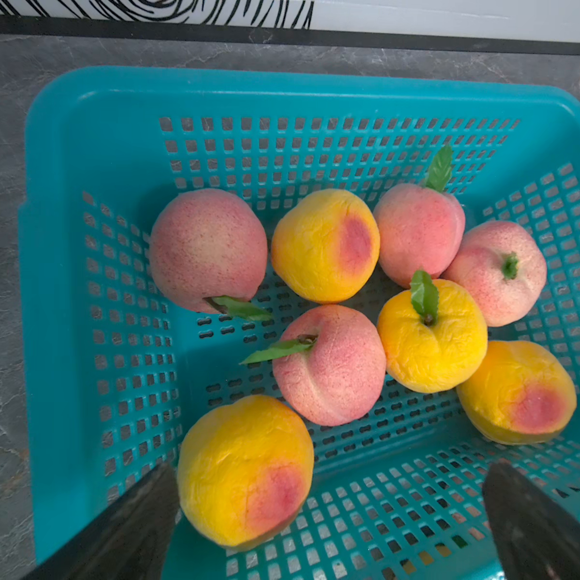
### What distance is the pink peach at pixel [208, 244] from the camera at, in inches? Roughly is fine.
7 in

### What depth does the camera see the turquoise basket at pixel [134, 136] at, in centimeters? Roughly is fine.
17 cm

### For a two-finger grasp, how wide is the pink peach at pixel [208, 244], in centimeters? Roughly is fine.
7 cm

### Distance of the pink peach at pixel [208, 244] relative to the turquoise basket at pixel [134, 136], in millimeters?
65 mm

